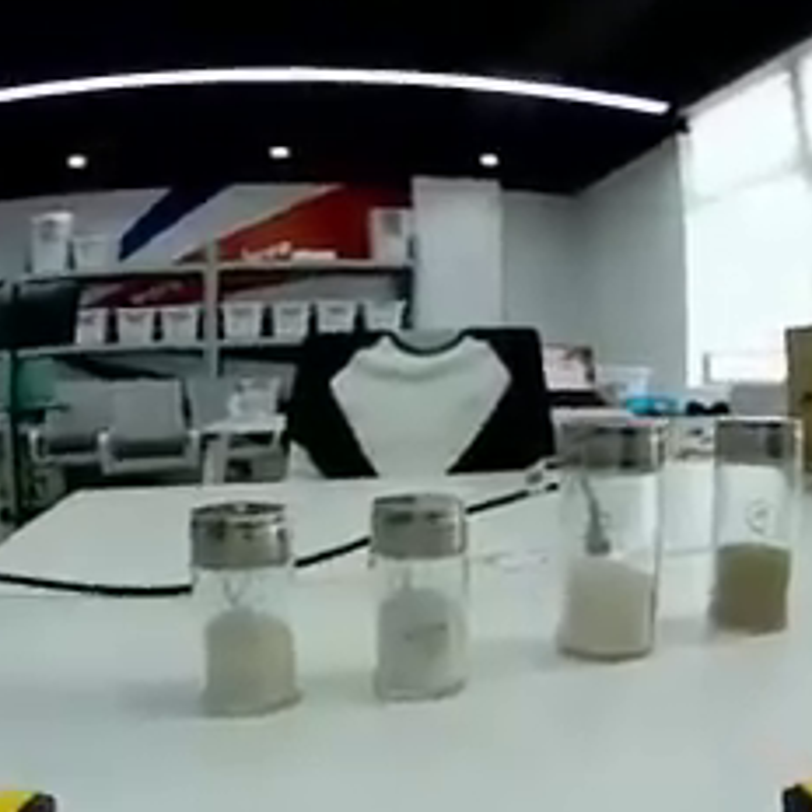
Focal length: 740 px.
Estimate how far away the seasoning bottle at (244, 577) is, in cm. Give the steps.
Real span ≈ 9.3 cm
Endpoints: (238, 501), (255, 711)
Span in the image = √((255 - 238)² + (711 - 501)²) = 211 px
Distance = focal length · real span / span in the image = 740 · 9.3 / 211 = 32.6 cm
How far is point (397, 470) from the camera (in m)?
1.270
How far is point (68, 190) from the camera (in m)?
4.806
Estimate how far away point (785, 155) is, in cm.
324.8
